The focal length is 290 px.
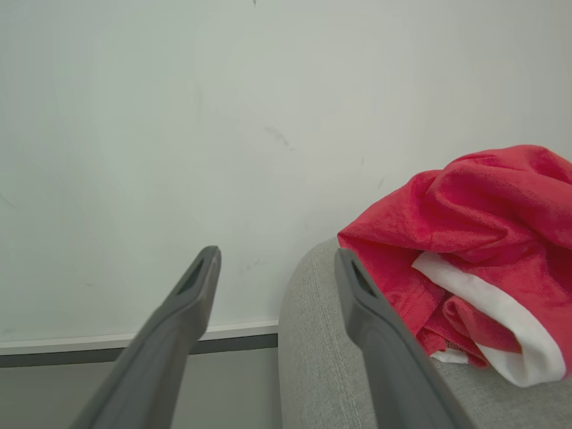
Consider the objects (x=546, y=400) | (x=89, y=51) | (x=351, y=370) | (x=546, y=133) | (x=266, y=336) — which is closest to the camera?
(x=546, y=400)

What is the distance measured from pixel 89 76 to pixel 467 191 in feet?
1.45

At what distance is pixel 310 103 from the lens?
0.41 meters

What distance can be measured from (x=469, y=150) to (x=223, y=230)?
413 millimetres

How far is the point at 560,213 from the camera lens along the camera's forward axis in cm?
14.6

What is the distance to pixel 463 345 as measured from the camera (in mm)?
169

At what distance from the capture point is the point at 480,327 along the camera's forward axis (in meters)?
0.15

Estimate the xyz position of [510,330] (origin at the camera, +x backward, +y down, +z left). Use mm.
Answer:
(-148, 62, -120)

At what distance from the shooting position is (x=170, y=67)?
380mm

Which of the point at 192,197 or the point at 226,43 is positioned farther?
the point at 192,197

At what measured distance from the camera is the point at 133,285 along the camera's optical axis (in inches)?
19.90

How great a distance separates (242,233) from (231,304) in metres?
0.16

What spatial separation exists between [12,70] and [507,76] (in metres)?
0.67

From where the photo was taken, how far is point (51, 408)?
0.47m

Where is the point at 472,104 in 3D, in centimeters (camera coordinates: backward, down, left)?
(-43.5, -16.1, -27.2)

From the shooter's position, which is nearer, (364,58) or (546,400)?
(546,400)

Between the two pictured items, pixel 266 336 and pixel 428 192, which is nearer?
pixel 428 192

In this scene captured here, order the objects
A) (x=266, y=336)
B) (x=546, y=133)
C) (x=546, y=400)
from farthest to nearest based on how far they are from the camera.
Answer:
(x=266, y=336), (x=546, y=133), (x=546, y=400)

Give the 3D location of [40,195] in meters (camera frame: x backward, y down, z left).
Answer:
(-0.424, -0.030, 0.371)

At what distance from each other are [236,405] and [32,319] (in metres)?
0.42

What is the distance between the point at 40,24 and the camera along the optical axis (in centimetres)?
34.5

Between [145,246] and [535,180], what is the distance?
495 millimetres

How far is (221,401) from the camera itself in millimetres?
494
